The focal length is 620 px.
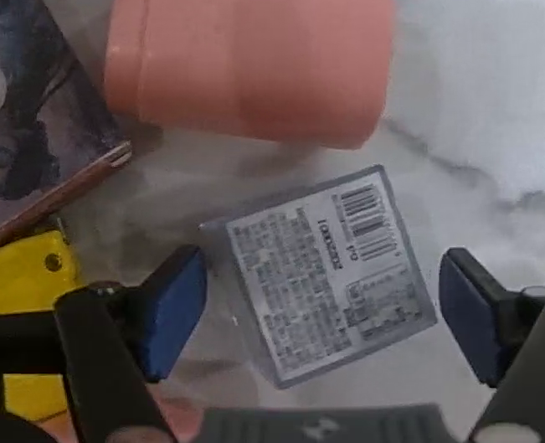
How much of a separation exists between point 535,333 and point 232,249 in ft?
0.255

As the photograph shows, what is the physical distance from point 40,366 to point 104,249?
0.094 meters

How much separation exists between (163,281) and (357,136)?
65 mm

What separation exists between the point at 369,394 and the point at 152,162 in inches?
3.98

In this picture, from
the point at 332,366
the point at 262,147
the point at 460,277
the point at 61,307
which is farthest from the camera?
the point at 262,147

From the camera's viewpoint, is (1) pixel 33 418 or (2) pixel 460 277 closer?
(2) pixel 460 277

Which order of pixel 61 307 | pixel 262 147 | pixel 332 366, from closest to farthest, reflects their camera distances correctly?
pixel 61 307 < pixel 332 366 < pixel 262 147

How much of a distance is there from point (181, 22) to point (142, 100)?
0.071ft

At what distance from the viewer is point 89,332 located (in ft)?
0.295

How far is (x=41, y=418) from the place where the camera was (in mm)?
159

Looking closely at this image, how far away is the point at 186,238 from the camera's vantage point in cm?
19.1

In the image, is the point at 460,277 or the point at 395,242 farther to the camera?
the point at 395,242

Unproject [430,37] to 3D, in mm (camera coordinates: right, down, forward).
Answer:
(55, -64, 208)

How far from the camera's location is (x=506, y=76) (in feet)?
0.699

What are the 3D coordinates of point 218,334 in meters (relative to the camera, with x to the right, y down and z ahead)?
(-0.017, 0.035, 0.191)

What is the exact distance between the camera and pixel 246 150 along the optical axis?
195mm

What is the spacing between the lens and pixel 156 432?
0.063m

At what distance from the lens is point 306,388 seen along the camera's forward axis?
0.196 m

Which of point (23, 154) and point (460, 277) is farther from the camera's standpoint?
point (23, 154)

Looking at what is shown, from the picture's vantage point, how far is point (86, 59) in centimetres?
18.8

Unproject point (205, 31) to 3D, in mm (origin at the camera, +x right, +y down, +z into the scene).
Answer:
(-16, -44, 143)

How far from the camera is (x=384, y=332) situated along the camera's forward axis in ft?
0.499

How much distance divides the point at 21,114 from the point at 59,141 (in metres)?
0.013
